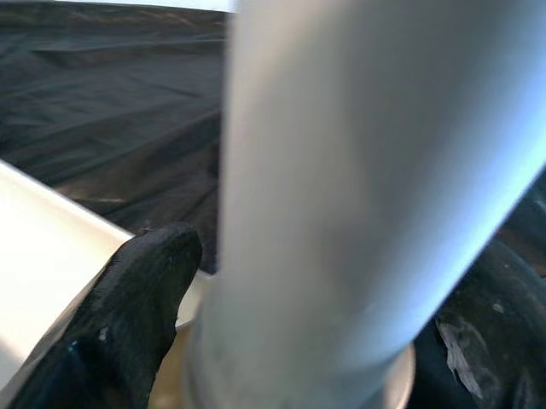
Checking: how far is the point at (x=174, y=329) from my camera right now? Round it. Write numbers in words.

Eight centimetres

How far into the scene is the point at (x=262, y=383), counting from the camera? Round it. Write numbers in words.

Seven centimetres

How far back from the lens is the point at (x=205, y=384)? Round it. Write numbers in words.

Eight centimetres

